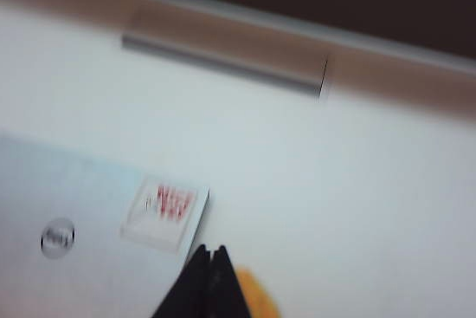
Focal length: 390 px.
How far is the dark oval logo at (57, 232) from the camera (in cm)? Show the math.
Real size ≈ 4.7 cm
Opposite edges: (57, 218), (57, 257)
Apparent size = 257 − 218 = 39 px
Distance = focal length × real size / apparent size = 390 × 4.7 / 39 = 47.0 cm
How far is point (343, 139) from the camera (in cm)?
60.3
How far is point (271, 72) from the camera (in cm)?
67.2
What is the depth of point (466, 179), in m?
0.573
